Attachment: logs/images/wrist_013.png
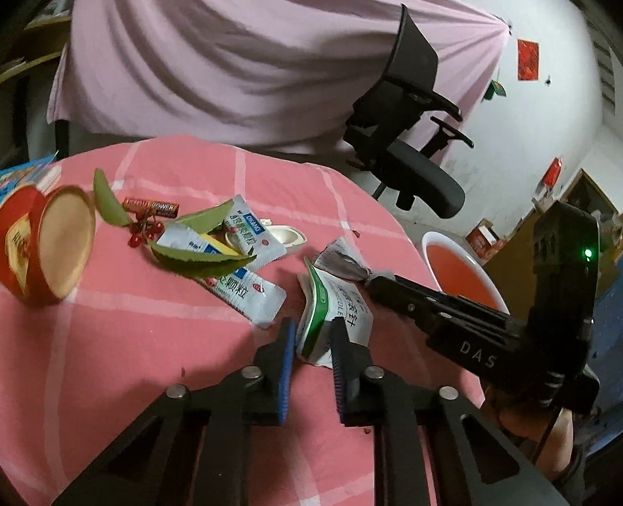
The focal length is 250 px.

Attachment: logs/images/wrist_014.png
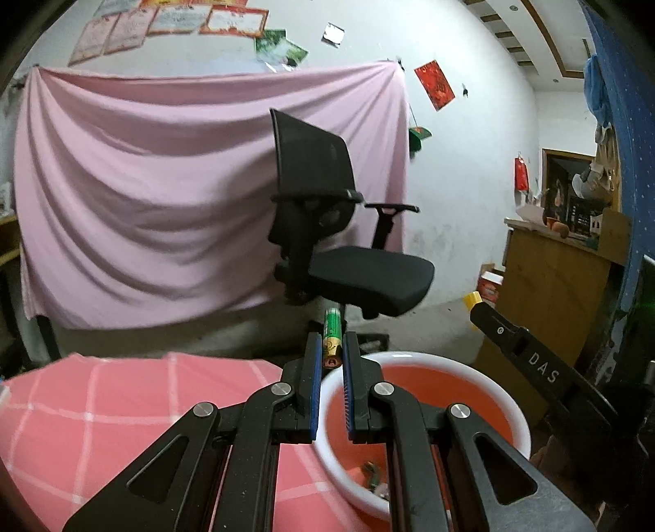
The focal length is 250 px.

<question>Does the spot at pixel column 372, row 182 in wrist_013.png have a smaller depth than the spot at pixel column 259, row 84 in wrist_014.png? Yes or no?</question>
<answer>No</answer>
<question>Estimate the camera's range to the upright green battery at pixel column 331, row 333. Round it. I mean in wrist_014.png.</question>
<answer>~5 inches</answer>
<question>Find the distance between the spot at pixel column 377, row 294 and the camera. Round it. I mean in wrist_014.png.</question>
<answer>~22 inches</answer>
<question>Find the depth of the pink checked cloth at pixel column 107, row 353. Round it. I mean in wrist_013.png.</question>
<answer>~3 inches</answer>
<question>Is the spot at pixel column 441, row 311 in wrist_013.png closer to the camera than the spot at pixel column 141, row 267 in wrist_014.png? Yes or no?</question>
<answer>Yes</answer>
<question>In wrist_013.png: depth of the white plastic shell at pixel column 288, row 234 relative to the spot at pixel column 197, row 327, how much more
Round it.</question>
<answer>~3 inches</answer>
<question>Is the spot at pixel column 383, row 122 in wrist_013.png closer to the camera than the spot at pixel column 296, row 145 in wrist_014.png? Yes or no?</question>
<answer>Yes</answer>
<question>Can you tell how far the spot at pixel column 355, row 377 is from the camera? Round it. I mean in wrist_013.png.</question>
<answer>~3 inches</answer>
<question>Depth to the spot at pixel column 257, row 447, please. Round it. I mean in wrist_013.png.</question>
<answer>~3 inches</answer>
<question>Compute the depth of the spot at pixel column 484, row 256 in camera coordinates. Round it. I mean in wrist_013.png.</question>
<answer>~78 inches</answer>
